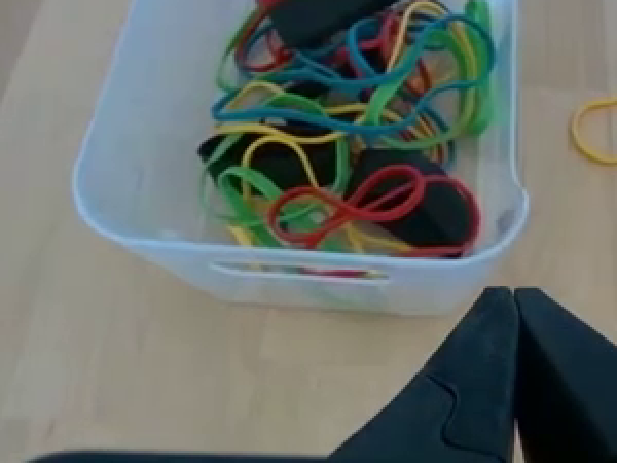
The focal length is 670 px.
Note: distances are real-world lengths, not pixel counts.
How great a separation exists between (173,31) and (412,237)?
12.9 cm

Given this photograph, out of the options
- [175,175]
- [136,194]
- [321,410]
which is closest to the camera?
[321,410]

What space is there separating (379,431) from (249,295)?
0.649 feet

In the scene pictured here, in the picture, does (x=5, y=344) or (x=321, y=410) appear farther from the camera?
(x=5, y=344)

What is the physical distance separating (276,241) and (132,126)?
0.223 ft

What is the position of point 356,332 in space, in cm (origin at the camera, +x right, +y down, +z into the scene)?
(2.0, 4.0, 26.6)

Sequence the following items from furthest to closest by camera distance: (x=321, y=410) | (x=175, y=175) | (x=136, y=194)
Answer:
(x=175, y=175), (x=136, y=194), (x=321, y=410)

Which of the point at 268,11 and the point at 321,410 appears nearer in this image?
the point at 321,410

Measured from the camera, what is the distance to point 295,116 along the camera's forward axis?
26.6cm

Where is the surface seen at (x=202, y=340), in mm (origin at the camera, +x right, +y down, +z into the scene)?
(-40, 42, 274)

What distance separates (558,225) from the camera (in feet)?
0.882

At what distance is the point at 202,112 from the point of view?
313 millimetres

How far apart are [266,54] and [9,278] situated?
5.69 inches

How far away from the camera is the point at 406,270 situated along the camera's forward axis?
20.4cm

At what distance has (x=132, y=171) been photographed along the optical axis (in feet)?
0.876

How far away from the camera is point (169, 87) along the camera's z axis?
28.7 centimetres

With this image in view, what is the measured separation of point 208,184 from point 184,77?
0.159 ft

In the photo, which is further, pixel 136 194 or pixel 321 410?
pixel 136 194

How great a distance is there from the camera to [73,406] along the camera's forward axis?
27.2cm

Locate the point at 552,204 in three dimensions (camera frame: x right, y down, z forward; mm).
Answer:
(104, -11, 273)

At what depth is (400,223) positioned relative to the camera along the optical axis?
0.259 meters

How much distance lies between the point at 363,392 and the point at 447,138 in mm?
108

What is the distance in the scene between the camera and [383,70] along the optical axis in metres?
0.275
